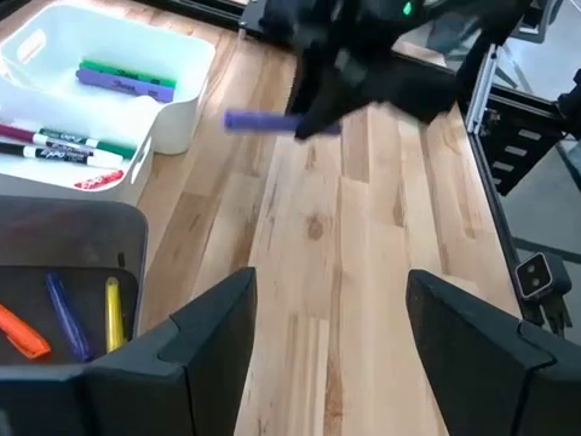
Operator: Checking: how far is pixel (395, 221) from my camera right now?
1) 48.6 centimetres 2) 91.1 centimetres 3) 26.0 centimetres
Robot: 1
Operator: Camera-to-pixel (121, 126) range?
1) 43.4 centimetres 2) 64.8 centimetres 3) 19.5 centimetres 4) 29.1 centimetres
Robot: 1
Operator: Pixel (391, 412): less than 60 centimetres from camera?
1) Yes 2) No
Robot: 1
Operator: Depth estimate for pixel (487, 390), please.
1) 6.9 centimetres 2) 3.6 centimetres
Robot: 1
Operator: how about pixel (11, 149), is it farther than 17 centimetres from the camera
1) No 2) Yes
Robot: 2
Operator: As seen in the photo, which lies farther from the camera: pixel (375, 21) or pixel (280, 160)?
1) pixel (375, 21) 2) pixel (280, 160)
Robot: 2
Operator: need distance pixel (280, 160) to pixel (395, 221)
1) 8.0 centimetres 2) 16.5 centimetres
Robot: 2
